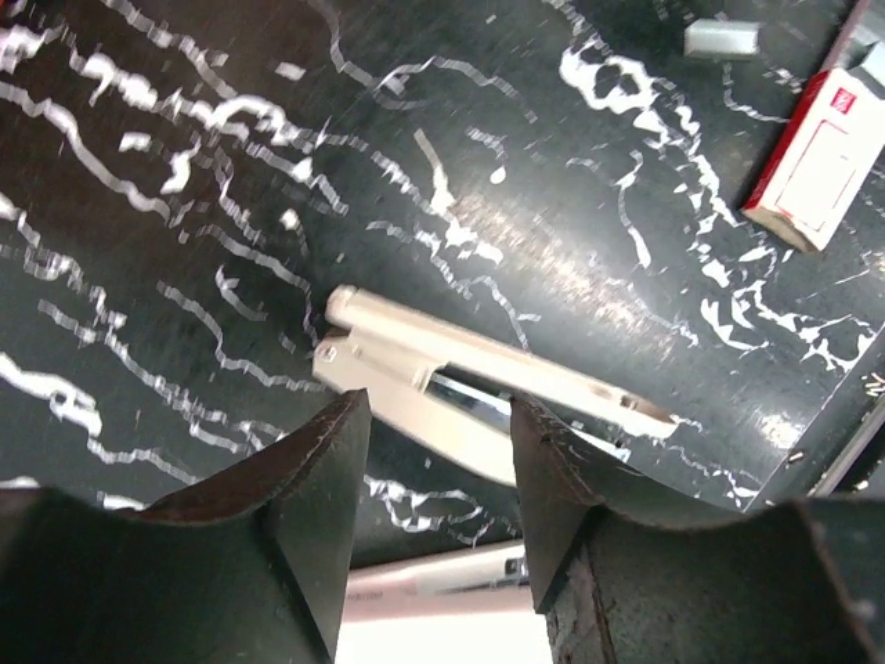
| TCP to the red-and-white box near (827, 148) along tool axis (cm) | 13 |
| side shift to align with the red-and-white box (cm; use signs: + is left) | -17 |
